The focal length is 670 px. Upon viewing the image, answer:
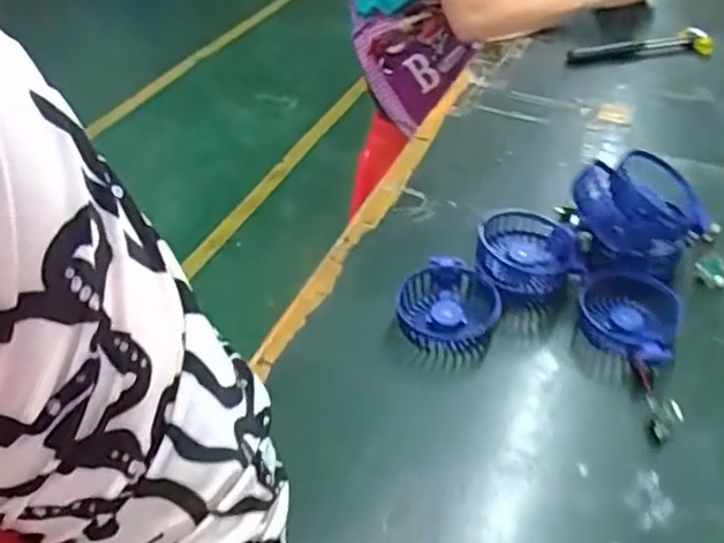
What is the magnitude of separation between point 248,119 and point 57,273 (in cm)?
207.2

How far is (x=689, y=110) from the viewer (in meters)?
0.872

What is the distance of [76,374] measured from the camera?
21.5 cm

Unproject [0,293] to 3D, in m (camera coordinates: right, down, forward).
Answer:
(-0.095, 0.006, 0.191)

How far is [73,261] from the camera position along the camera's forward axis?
210mm

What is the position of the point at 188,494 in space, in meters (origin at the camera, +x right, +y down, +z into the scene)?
(-0.066, 0.086, 0.264)

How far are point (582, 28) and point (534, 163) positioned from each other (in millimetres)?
377

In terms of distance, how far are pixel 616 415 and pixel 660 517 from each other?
3.70 inches

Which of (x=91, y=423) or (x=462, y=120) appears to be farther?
(x=462, y=120)

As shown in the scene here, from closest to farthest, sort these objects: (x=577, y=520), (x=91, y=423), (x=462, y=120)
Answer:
(x=91, y=423)
(x=577, y=520)
(x=462, y=120)

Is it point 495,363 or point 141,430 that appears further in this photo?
point 495,363

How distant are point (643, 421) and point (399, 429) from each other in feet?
0.647

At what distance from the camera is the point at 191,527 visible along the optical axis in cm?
27.0

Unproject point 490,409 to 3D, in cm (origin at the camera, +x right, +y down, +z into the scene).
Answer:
(10.5, 11.2, 52.9)

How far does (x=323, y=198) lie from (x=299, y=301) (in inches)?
52.77

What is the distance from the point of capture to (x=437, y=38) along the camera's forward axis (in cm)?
110.6

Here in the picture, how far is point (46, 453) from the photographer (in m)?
0.221

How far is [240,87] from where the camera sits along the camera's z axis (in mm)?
2209

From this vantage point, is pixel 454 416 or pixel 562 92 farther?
pixel 562 92

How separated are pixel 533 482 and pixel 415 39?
83.5 cm

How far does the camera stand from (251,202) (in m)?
1.959

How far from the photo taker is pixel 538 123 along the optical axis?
2.748ft

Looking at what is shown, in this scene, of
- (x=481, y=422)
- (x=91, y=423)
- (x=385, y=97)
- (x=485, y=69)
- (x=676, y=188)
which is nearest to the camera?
(x=91, y=423)
